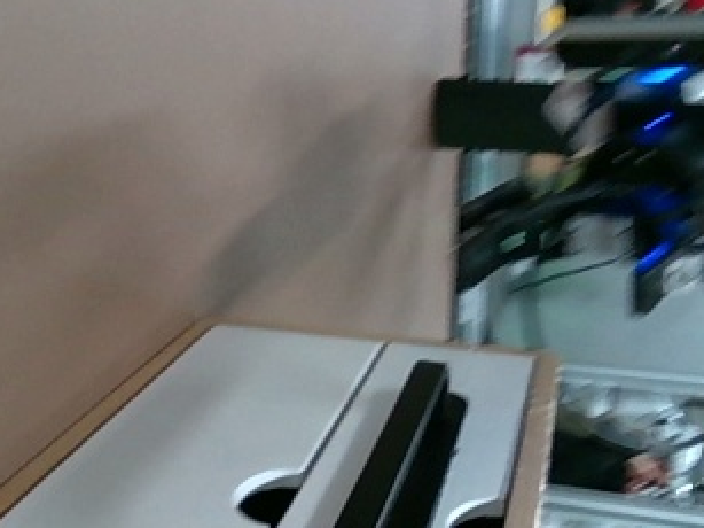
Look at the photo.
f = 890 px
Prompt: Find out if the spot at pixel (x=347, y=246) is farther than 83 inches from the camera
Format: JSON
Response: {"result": false}

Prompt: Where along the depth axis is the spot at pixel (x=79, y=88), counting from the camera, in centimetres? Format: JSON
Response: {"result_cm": 39.3}

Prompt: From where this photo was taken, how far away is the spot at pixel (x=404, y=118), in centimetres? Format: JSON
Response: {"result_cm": 107.1}

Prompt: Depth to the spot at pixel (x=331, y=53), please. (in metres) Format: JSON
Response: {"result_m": 0.763}

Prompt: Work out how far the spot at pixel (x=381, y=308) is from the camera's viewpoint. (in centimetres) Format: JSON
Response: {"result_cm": 104.8}

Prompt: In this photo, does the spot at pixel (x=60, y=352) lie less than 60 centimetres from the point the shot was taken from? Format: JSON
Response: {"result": true}

